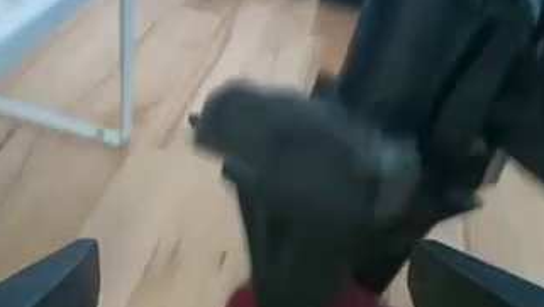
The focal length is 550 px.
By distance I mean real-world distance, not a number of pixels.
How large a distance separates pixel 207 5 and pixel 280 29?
0.079m

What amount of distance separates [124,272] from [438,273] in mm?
217

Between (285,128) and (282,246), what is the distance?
5.8 cm

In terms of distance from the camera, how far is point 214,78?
0.447m

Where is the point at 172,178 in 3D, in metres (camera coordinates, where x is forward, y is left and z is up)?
(0.344, 0.064, -0.016)

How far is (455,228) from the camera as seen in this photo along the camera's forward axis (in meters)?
0.357

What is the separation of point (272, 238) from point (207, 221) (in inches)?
5.76

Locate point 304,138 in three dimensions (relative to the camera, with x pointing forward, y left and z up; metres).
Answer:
(0.134, -0.007, 0.004)

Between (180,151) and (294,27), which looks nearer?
(180,151)

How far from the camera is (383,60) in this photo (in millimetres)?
184

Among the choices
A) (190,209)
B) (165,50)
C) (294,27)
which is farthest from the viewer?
(294,27)

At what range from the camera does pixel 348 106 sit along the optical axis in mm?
193

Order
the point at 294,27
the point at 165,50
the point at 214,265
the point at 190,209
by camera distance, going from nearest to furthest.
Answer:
the point at 214,265
the point at 190,209
the point at 165,50
the point at 294,27

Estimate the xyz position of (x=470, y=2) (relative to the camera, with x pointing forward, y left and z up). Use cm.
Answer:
(17.2, -5.9, 4.5)

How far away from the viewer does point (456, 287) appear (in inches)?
3.64

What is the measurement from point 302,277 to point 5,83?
0.309 meters

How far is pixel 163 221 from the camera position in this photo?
31.6 cm

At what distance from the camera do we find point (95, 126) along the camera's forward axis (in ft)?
1.208

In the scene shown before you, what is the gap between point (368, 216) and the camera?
0.428 ft

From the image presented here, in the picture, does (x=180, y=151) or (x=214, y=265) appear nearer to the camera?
(x=214, y=265)

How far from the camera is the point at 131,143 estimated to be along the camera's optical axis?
0.364m

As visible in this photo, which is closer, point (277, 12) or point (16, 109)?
point (16, 109)

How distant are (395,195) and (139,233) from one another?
0.657 feet
